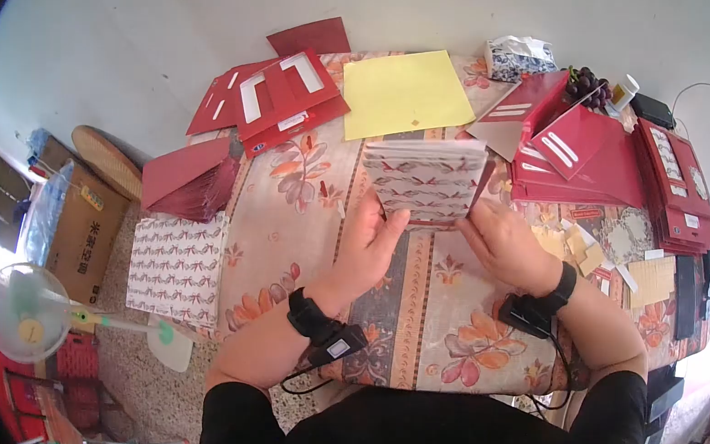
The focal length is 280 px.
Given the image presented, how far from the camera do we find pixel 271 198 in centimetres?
42.4

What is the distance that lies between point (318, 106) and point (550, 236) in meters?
0.423

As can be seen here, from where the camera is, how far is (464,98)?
1.390ft

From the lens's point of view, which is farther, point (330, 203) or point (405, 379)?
point (330, 203)

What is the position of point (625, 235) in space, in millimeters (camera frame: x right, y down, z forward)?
(405, 25, 274)

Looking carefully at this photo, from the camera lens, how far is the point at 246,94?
50.4 cm

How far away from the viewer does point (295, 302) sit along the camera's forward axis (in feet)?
0.976

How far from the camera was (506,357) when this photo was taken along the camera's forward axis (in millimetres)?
284

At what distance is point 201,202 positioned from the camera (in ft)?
1.205

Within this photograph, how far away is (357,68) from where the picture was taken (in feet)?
1.626

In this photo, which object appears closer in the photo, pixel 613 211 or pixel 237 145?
pixel 613 211

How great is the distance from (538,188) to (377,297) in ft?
0.893

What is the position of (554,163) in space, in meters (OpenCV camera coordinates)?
(0.294, -0.086, 0.333)

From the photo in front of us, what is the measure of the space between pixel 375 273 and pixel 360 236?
1.59 inches

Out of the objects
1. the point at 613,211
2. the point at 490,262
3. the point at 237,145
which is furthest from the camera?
the point at 237,145

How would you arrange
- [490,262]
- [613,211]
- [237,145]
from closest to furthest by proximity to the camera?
[490,262] < [613,211] < [237,145]

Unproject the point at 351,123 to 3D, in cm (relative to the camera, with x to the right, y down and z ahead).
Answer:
(-0.7, -16.0, 44.1)

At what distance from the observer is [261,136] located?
0.463m

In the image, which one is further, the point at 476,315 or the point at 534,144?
the point at 534,144

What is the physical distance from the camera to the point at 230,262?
39.9 cm

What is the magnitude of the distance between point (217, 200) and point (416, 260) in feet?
1.019

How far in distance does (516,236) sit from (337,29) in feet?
1.667

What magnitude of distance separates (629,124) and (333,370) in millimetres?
705
